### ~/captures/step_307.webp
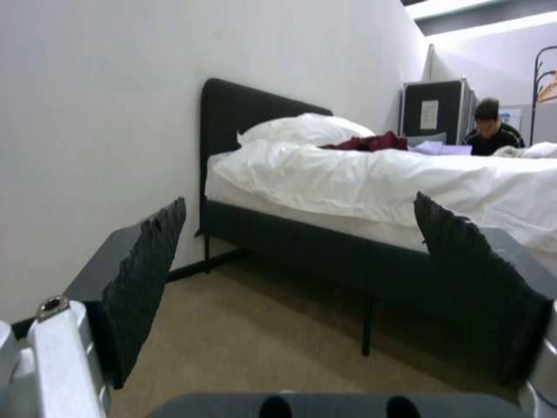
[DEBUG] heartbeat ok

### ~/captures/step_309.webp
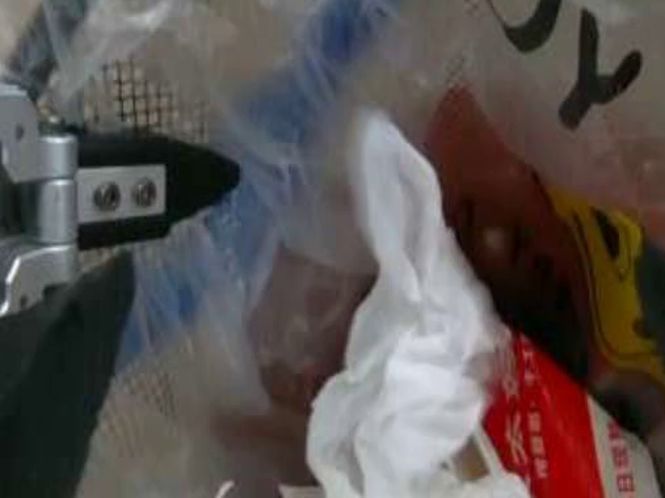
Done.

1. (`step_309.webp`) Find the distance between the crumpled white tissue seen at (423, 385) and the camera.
21.4 cm
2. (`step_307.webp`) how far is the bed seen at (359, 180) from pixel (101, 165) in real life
103.3 cm
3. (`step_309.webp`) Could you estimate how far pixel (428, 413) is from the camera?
21.4 cm
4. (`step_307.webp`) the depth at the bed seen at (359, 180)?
96.3 cm
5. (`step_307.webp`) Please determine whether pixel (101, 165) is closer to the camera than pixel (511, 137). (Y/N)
Y
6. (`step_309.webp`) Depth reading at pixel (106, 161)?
16.5 cm
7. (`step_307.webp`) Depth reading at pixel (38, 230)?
102.4 cm
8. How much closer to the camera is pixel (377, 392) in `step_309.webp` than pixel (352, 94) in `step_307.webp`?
265.6 cm
